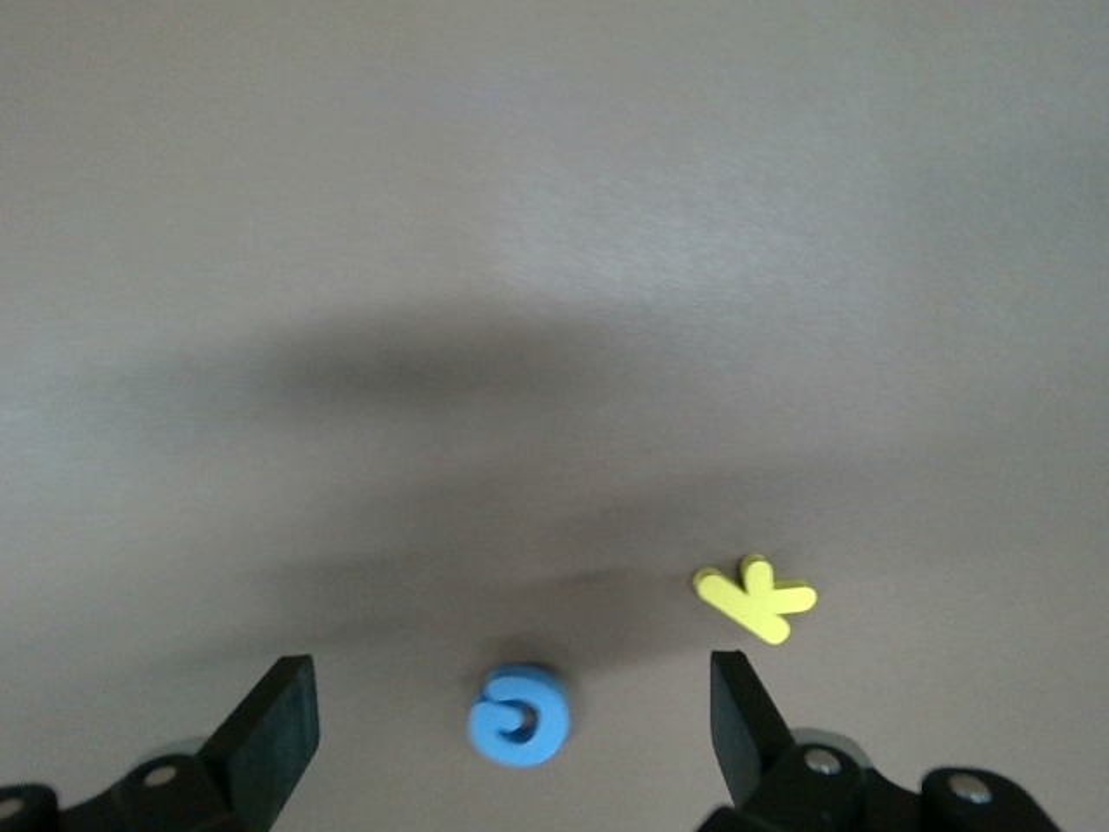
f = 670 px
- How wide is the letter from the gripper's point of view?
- about 3.2 cm
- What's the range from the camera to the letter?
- about 21.6 cm
